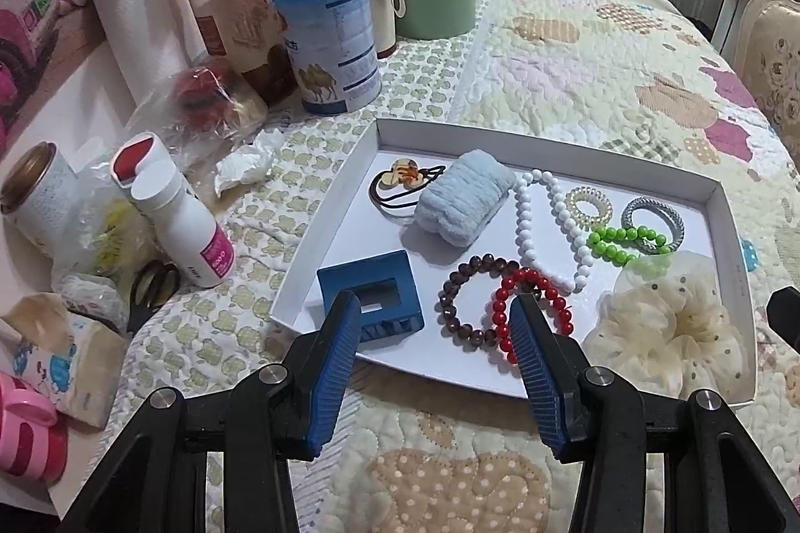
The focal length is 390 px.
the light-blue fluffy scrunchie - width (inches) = 2
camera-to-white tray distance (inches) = 12
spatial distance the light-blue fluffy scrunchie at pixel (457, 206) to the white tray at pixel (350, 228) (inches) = 4
